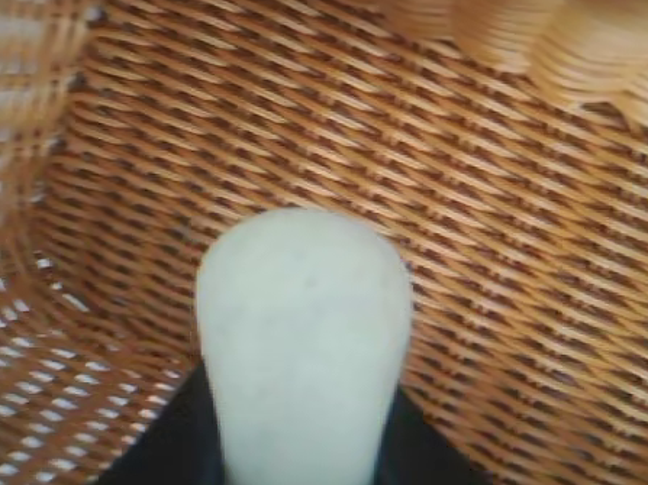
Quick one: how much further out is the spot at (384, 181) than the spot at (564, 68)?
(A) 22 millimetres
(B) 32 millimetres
B

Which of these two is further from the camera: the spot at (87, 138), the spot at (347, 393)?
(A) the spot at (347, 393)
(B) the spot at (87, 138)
B

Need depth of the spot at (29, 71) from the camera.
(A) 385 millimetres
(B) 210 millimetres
B

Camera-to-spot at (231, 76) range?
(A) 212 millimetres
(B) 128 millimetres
A

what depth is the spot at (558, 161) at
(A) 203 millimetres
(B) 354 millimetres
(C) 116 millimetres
A

